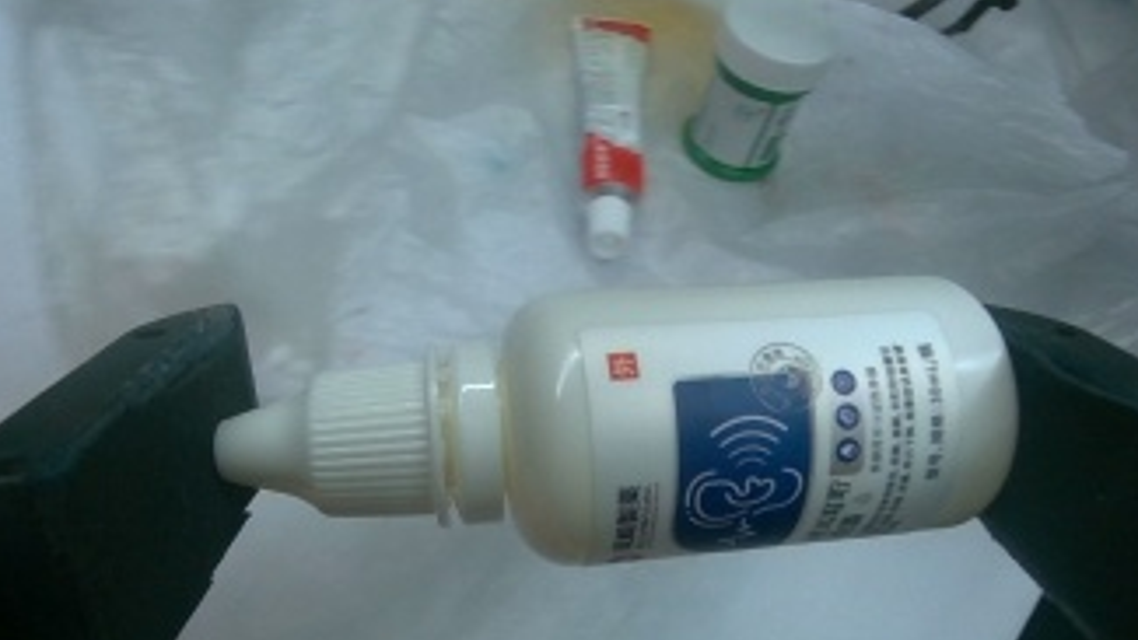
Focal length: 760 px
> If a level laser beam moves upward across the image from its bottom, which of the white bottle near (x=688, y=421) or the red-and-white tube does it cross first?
The white bottle.
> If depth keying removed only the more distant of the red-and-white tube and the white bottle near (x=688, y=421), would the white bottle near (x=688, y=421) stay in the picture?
Yes.
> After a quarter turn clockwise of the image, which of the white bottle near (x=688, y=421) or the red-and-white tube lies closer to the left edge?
The white bottle.
